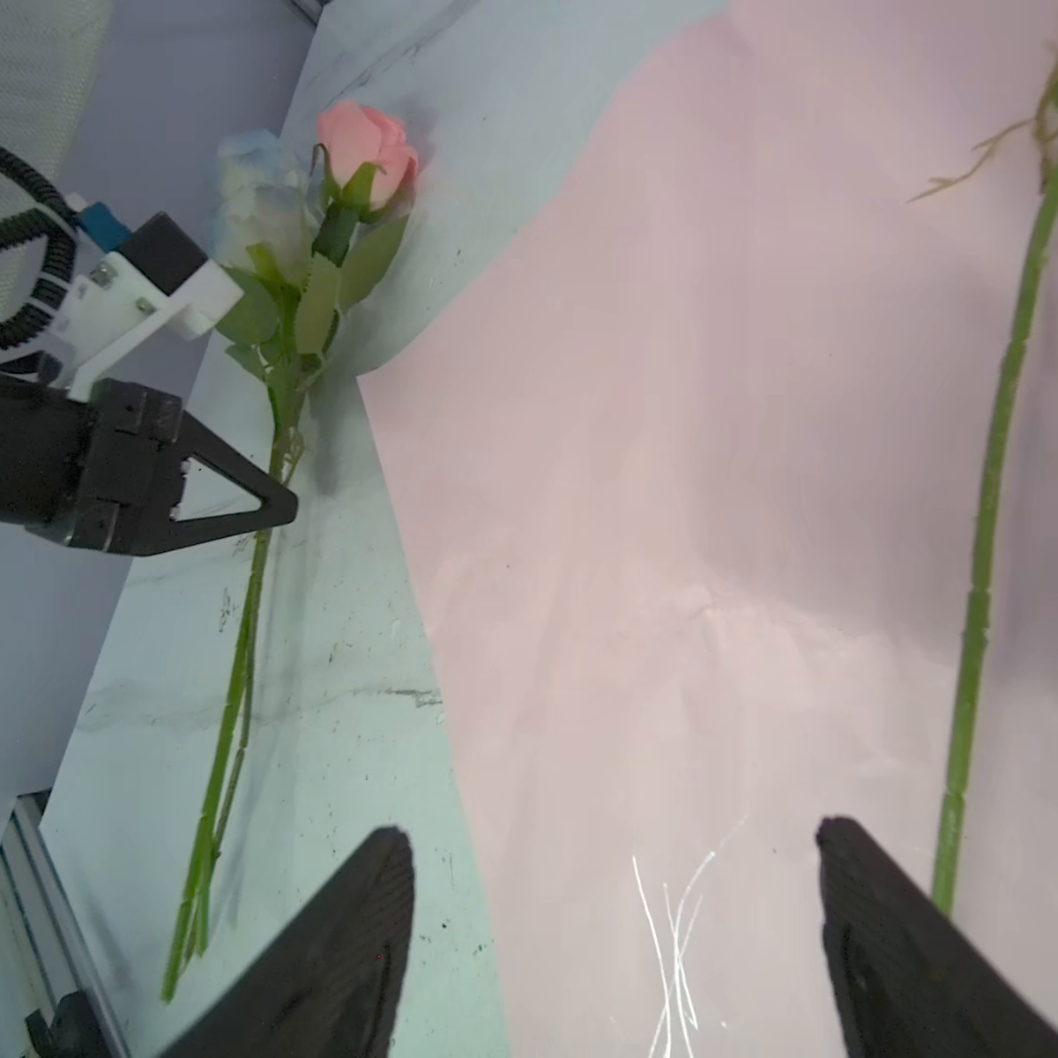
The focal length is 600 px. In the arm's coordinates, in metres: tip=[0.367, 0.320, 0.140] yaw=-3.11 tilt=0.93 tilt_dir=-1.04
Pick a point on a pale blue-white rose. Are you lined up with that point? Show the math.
Pale blue-white rose: at (257, 196)
Spot straight below the gripper: (801, 784)
Offset right in the image ≈ -0.295 m
Offset up in the image ≈ 0.320 m
Image right, in the arm's axes = (cos(yaw), sin(yaw)) = (cos(-3.11), sin(-3.11)) = (-1.000, -0.032)
Image up, in the arm's axes = (-sin(yaw), cos(yaw)) = (0.032, -1.000)
Move = offset right × image right + offset up × image up = -0.295 × (-1.000, -0.032) + 0.320 × (0.032, -1.000) = (0.305, -0.311) m
Target = tip + move = (0.367, 0.320) + (0.305, -0.311) = (0.672, 0.009) m
Distance to move = √(0.305² + (-0.311)²) = 0.436 m
Lined up (within 0.02 m)? 0.436 ≥ 0.02, so no
